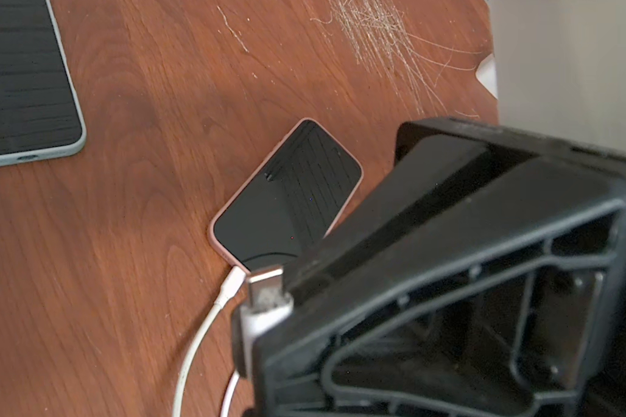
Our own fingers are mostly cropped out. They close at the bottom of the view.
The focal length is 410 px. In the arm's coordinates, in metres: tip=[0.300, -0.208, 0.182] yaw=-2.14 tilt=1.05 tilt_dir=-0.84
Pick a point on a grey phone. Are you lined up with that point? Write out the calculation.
Grey phone: pixel (0, 59)
Where the gripper would land if lowered vertically: (279, 414)
Error right in the image ~ -0.127 m
Error up in the image ~ 0.197 m
Image right, in the arm's axes = (cos(yaw), sin(yaw)) = (cos(-2.14), sin(-2.14)) = (-0.539, -0.842)
Image up, in the arm's axes = (-sin(yaw), cos(yaw)) = (0.842, -0.539)
Move = error right * image right + error up * image up = -0.127 * (-0.539, -0.842) + 0.197 * (0.842, -0.539) = (0.234, 0.001) m
Goal = tip + move = (0.300, -0.208) + (0.234, 0.001) = (0.534, -0.207) m
Length of the move = sqrt(0.234**2 + 0.001**2) = 0.234 m
Lined up (within 0.02 m)? 0.234 >= 0.02, so no
